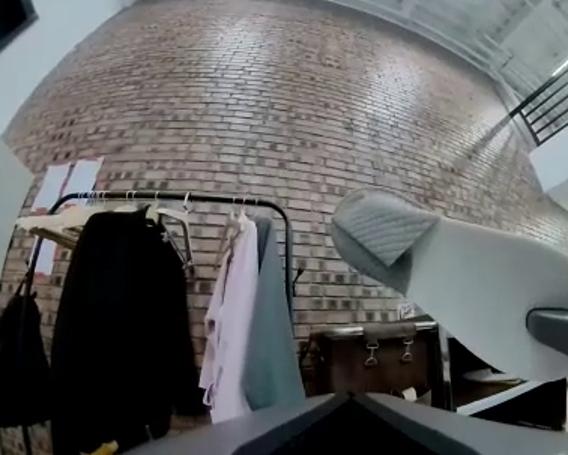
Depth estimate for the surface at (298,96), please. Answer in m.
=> About 1.550 metres
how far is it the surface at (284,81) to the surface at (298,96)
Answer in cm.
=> About 19.7 centimetres
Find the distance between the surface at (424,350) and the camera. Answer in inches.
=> About 18.7 inches
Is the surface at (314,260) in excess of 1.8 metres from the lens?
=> No
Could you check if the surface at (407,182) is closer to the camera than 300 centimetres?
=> Yes
